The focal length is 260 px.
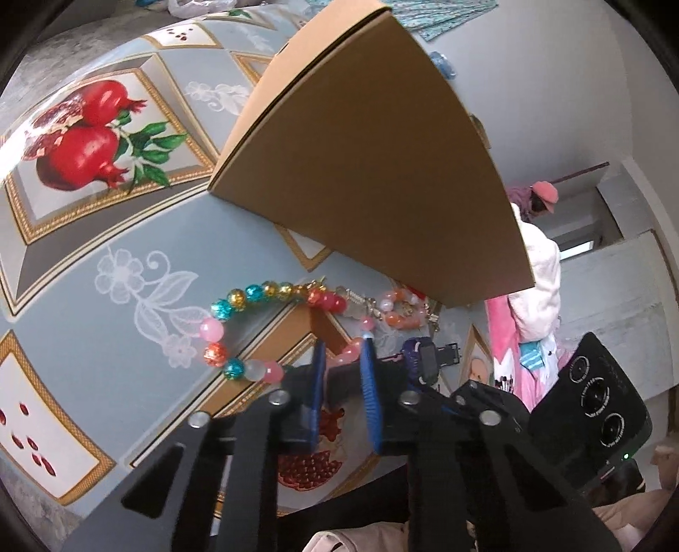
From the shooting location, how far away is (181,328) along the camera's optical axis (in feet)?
0.317

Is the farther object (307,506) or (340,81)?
(307,506)

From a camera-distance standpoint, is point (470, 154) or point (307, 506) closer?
point (470, 154)

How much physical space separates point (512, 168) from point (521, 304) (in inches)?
85.49

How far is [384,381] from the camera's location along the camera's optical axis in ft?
0.296

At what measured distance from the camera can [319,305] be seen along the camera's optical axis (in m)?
0.153

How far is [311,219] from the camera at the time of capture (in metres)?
0.148

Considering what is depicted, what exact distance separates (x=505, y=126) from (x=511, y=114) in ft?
0.444

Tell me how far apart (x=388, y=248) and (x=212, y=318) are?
0.409ft

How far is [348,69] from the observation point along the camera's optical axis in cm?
6.7

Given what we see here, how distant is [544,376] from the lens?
60.4cm

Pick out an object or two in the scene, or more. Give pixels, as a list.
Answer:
- patterned tablecloth [106, 263]
- long beaded bracelet [238, 314]
- short pink-and-orange bracelet [400, 312]

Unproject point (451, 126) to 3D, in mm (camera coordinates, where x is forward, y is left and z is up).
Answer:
(87, -47, 66)

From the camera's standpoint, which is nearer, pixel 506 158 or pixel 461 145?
pixel 461 145

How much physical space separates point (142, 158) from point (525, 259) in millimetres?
284

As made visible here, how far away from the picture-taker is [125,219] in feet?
0.279

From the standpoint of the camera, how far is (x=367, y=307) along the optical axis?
0.192m

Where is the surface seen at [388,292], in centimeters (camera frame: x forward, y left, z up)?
(21.0, -4.0, -0.5)
